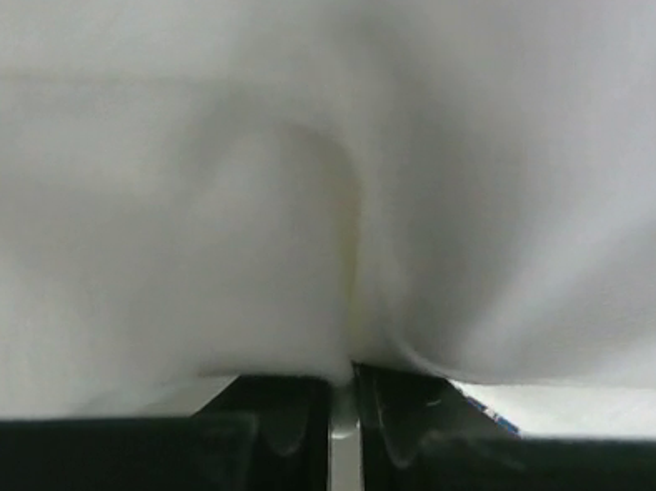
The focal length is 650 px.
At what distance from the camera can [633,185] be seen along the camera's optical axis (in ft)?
0.37

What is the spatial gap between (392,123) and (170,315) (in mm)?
54

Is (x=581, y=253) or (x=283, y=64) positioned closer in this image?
(x=283, y=64)

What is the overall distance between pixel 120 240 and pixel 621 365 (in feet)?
0.35

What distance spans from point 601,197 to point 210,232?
0.07 meters

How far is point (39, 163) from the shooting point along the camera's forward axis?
105 millimetres

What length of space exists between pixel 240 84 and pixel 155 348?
55 mm

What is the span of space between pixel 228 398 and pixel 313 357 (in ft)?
0.06

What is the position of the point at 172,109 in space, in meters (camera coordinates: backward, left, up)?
(-0.100, 0.024, 0.021)

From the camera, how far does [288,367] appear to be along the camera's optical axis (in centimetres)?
9.8

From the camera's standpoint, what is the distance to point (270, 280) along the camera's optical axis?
4.61 inches

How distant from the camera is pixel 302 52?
9.6 cm

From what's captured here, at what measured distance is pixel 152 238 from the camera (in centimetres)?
11.3

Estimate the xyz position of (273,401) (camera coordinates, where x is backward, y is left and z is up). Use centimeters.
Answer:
(-8.4, 0.7, -2.0)

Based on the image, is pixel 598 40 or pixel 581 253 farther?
pixel 581 253

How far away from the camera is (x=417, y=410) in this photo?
0.08 meters

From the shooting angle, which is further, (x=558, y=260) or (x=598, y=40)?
(x=558, y=260)

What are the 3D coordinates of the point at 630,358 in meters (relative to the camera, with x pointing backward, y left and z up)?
(-0.138, -0.064, -0.024)

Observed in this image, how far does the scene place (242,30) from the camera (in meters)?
0.09

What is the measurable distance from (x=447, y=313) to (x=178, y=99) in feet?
0.20

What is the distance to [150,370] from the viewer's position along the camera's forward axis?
127 mm
